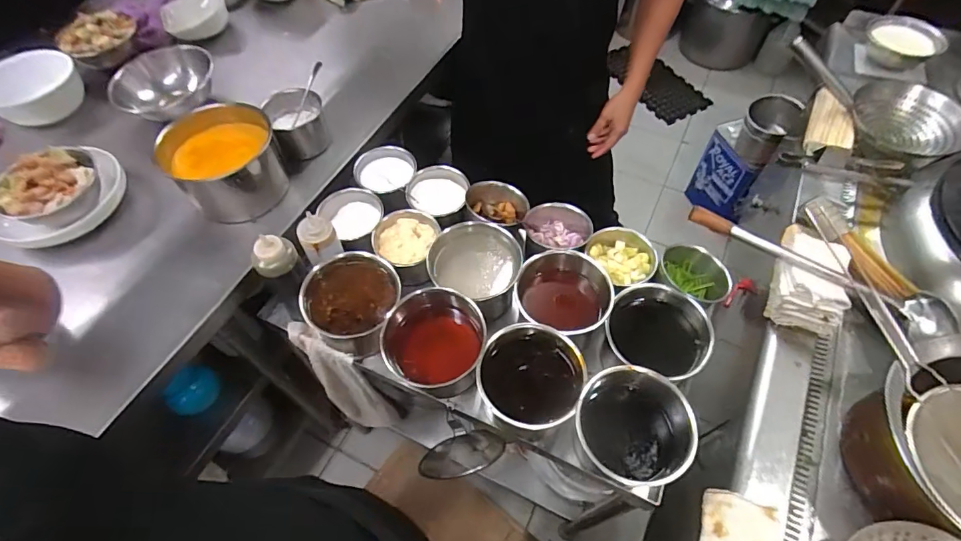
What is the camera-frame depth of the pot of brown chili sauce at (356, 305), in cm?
80.3
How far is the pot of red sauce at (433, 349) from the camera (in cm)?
77.8
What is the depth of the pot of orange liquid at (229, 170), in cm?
89.3
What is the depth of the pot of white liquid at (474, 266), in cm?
86.5
